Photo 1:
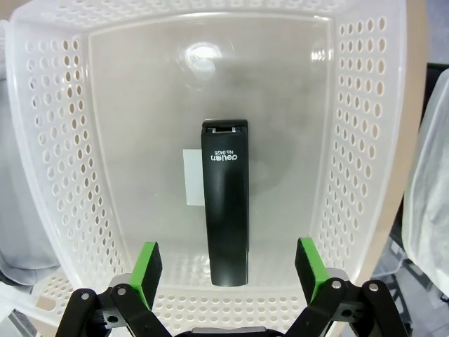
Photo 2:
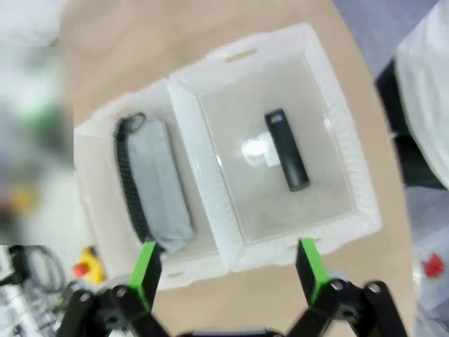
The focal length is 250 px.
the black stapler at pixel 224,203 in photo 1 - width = 2.8 cm
